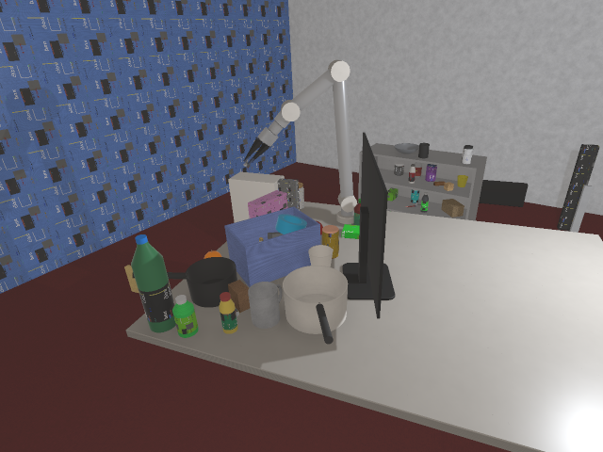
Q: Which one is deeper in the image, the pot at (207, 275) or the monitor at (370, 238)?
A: The pot
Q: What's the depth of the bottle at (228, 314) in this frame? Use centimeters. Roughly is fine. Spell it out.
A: One hundred nine centimetres
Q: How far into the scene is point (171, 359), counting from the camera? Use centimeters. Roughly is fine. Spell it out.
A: Two hundred thirty centimetres
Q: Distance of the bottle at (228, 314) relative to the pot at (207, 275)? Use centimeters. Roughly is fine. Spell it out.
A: Thirty-one centimetres
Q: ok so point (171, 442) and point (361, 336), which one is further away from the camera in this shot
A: Point (171, 442)
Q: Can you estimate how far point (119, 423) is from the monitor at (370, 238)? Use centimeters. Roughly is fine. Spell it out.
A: One hundred sixty-nine centimetres
